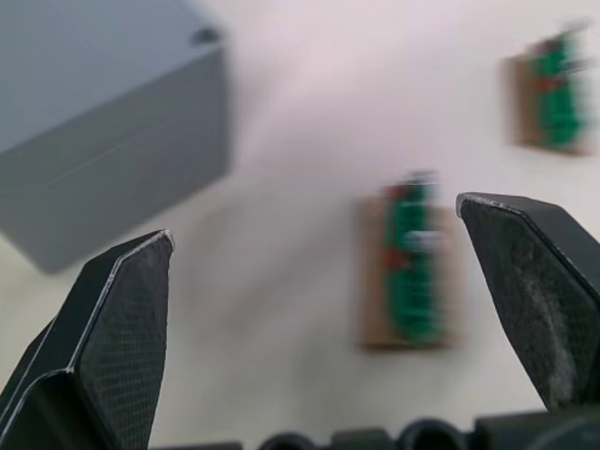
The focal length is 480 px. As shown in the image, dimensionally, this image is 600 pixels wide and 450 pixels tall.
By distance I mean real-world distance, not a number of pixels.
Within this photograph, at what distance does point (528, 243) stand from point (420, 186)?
2.97 inches

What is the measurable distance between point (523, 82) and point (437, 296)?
112 mm

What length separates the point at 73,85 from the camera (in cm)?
10.7

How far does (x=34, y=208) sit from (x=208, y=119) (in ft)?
0.170

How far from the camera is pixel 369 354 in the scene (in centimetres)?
14.0

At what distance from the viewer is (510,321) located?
0.089 m

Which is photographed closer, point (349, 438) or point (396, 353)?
point (349, 438)

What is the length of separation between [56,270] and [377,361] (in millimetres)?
98

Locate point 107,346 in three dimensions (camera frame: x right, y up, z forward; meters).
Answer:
(-0.028, -0.018, 0.069)

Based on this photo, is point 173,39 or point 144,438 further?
point 173,39

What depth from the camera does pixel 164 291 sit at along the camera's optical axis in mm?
101

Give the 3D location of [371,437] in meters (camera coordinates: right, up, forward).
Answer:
(0.009, -0.028, 0.064)

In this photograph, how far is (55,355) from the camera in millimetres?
61

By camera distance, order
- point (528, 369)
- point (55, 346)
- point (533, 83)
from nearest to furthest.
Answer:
point (55, 346) < point (528, 369) < point (533, 83)

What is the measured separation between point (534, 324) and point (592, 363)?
0.013 m

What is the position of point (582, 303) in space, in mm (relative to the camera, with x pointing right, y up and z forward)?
(38, -11, 66)

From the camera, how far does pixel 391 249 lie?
0.486ft

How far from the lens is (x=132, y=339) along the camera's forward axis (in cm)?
7.7

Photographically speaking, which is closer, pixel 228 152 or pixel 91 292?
pixel 91 292

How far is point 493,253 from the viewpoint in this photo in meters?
0.094

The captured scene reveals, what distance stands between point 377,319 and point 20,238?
0.100 meters

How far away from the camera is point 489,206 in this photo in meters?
0.092

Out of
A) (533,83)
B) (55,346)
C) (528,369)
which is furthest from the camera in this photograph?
(533,83)
